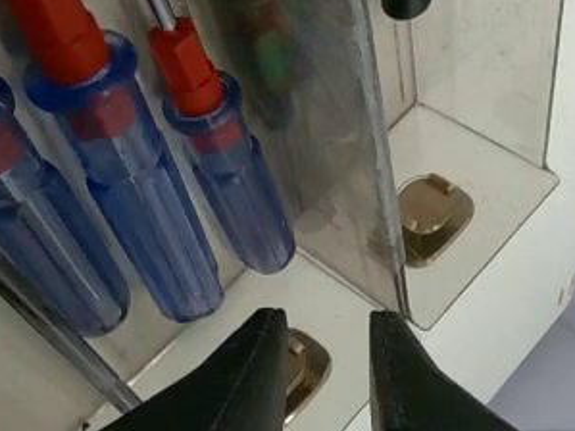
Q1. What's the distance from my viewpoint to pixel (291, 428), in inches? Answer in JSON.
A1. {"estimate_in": 9.3}

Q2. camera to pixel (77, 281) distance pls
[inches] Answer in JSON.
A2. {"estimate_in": 7.0}

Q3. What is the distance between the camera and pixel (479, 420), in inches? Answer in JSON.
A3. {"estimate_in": 3.4}

